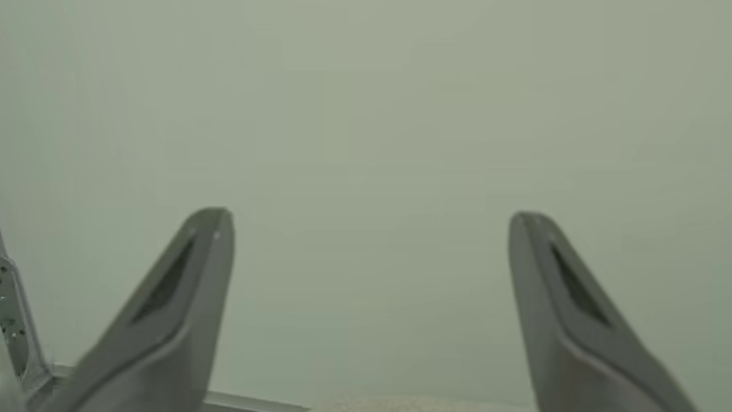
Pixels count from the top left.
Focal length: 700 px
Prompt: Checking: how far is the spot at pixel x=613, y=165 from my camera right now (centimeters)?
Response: 60.6 cm

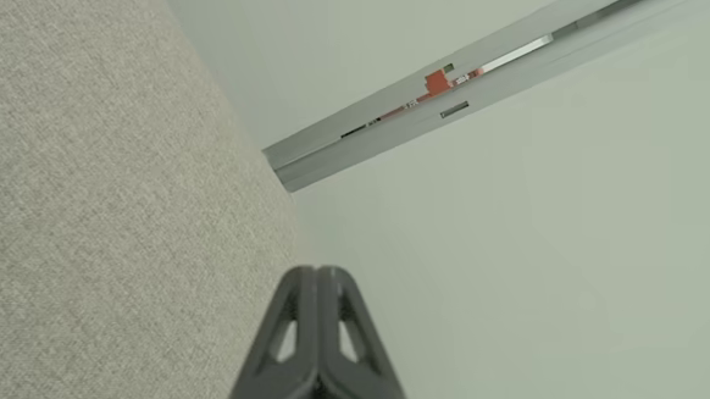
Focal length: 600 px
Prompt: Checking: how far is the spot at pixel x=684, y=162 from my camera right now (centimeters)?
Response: 75.9 cm

